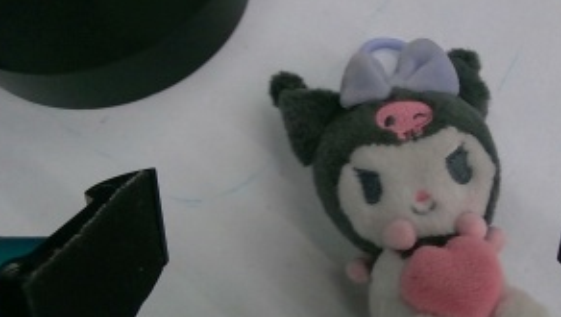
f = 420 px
<question>What depth would a depth sensor at the camera report for pixel (275, 25)? Answer in a sentence.</question>
<answer>It's 21.5cm away.</answer>
<question>Would you say pixel (546, 48) or pixel (558, 273) is farther from the camera? Tell me briefly.</question>
<answer>Pixel (546, 48), by depth.</answer>
<question>What is the direct line distance between pixel (546, 48) and pixel (177, 250)? Tell me briefly.</question>
<answer>approx 20.0cm</answer>
<question>What's the depth to pixel (536, 137)? Tell me briefly.</question>
<answer>Roughly 18.2cm.</answer>
